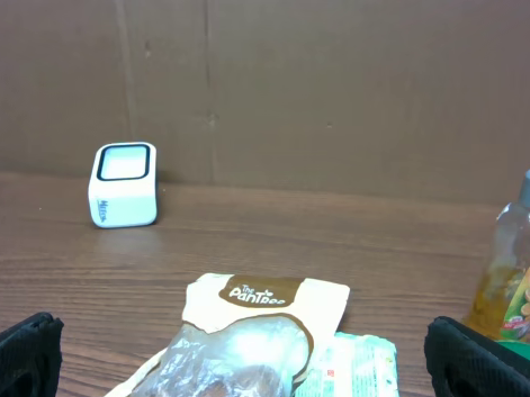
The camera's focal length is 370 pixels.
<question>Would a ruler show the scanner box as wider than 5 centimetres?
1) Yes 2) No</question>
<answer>1</answer>
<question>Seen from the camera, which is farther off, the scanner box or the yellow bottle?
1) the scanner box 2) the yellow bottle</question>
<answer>1</answer>
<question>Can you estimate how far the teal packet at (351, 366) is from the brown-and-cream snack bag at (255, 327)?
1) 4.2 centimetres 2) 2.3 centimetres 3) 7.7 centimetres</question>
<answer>3</answer>
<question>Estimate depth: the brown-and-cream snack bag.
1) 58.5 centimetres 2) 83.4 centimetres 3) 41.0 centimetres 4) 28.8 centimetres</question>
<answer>4</answer>
